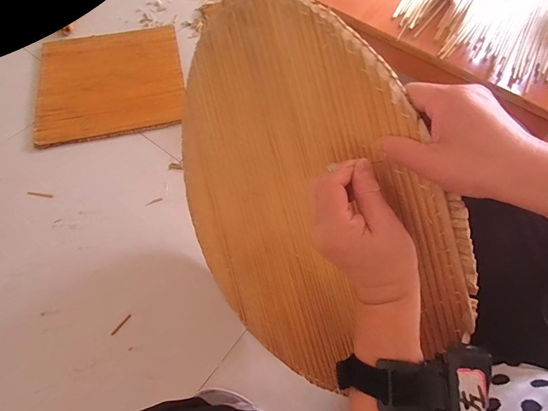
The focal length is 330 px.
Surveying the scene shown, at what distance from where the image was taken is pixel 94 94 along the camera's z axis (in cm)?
100.9

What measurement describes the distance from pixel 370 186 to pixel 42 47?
1250 mm

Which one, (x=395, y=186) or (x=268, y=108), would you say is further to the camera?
(x=268, y=108)

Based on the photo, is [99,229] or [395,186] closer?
[395,186]

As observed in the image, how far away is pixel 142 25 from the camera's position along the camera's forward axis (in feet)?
3.833

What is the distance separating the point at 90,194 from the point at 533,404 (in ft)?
2.983

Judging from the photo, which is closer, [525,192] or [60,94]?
[525,192]

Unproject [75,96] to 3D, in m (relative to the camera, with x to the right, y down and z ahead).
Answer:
(-0.593, -0.325, 0.999)

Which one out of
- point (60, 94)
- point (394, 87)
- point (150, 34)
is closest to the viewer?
point (394, 87)

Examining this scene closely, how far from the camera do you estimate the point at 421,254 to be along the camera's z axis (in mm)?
303

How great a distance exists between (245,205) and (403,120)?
0.324 metres

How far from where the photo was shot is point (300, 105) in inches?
14.39

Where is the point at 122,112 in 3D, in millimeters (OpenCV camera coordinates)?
(-443, -271, 980)

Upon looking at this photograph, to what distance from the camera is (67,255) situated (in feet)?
2.577

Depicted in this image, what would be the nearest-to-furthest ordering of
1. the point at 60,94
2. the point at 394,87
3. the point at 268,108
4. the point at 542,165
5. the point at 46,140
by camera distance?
1. the point at 542,165
2. the point at 394,87
3. the point at 268,108
4. the point at 46,140
5. the point at 60,94

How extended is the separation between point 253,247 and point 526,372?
383mm

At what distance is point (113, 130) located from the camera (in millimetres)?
943

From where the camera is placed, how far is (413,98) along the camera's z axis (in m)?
0.265

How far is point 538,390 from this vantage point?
311 millimetres

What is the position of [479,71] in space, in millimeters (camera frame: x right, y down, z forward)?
(473, -308, 770)

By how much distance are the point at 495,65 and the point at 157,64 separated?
935mm

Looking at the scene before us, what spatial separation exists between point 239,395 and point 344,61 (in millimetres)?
593

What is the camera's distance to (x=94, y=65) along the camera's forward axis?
1.056 m
